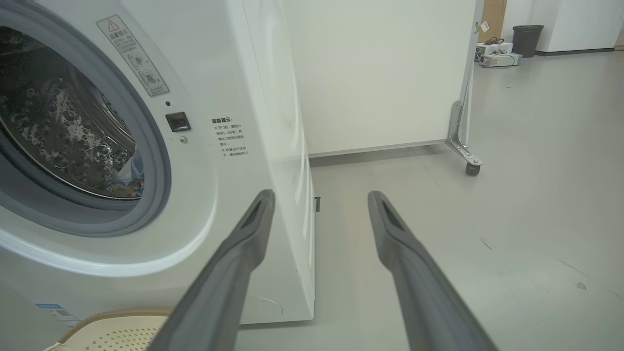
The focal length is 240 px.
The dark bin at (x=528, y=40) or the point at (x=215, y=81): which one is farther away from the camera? the dark bin at (x=528, y=40)
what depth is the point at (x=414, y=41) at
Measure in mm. ~738 mm
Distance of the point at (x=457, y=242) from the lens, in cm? ~60.9 cm
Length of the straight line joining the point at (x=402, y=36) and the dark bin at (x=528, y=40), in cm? ~261.3 cm
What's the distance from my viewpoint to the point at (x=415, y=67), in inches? ~30.8 in
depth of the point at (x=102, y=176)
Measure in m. ~0.524 m
